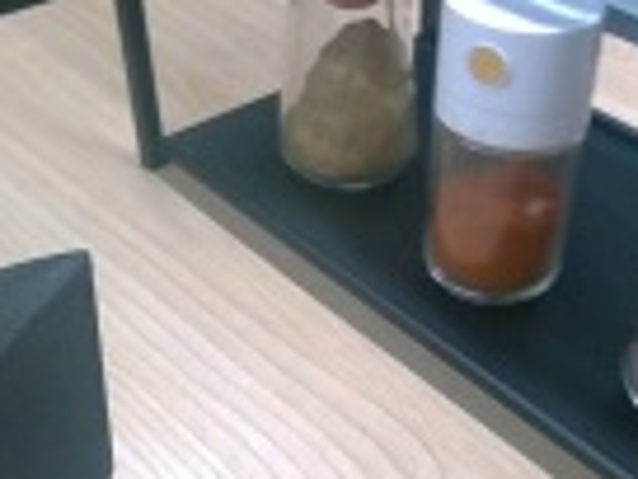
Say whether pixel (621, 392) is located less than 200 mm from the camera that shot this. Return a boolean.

False

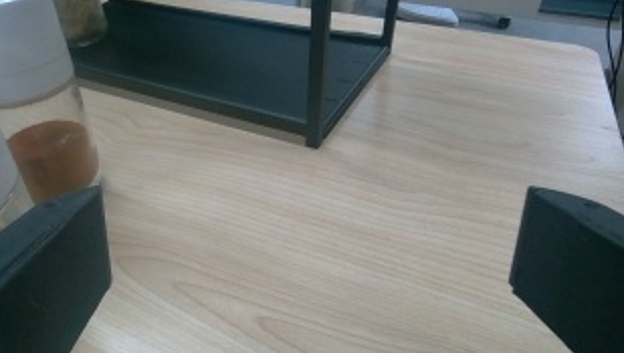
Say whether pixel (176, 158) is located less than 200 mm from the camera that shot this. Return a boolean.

False

